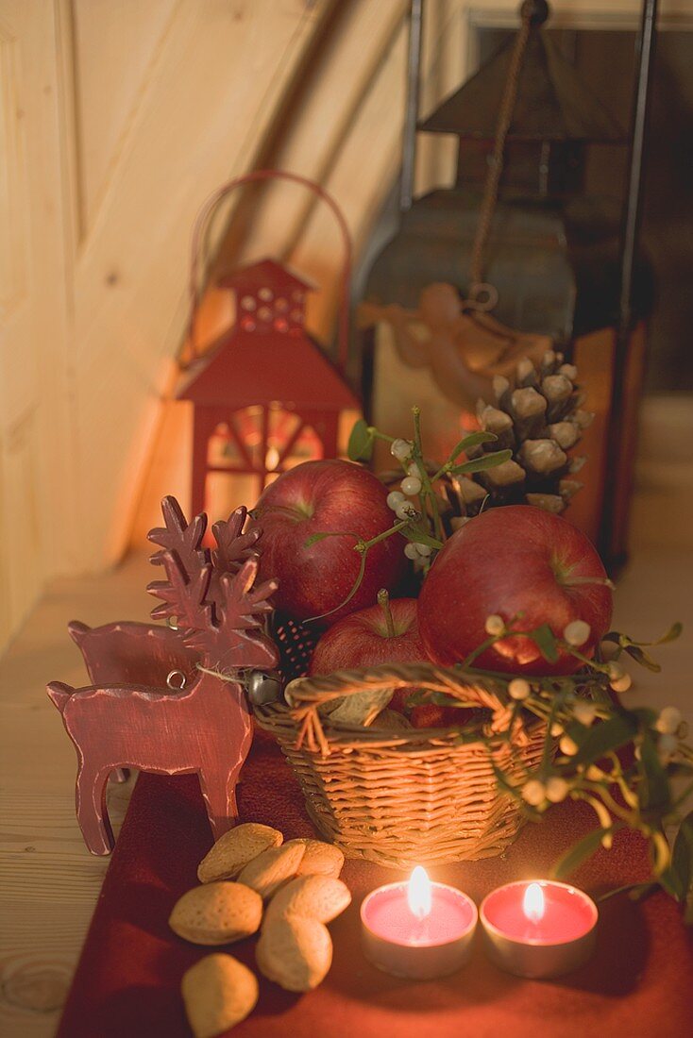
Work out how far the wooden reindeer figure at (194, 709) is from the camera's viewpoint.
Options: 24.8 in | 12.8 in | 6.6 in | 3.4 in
24.8 in
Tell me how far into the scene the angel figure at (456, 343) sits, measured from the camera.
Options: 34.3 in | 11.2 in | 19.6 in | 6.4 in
34.3 in
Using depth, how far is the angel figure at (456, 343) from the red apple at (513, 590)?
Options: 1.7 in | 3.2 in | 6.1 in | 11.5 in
11.5 in
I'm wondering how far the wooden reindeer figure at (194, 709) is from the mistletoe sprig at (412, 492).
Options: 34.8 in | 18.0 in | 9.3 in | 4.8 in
4.8 in
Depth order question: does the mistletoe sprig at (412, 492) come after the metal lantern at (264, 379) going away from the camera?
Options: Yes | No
No
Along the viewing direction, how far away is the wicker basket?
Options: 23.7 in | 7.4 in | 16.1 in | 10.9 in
23.7 in
